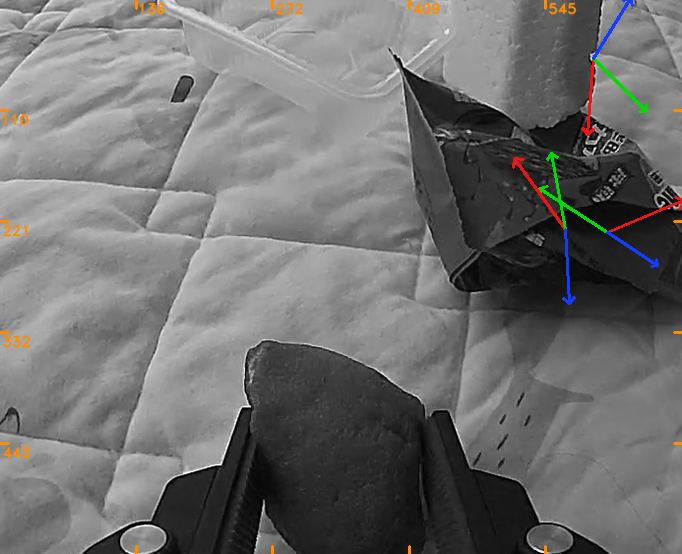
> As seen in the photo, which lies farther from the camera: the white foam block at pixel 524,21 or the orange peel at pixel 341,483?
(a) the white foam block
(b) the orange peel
a
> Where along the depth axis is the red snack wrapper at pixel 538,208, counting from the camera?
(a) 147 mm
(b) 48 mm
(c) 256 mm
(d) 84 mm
a
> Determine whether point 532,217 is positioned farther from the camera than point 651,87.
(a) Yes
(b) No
b
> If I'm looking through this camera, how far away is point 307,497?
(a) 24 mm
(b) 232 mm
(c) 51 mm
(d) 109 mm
d
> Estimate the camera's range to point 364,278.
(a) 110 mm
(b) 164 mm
b
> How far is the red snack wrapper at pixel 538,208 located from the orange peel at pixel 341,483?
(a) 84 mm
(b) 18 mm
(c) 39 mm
a
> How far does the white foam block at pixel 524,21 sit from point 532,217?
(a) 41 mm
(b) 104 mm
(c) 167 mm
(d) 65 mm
d
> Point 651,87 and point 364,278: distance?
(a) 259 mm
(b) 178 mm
b
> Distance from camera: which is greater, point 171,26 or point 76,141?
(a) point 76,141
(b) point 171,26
b
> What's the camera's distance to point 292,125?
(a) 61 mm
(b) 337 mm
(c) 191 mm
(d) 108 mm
c
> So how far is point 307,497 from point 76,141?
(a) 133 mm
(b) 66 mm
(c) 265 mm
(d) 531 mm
a
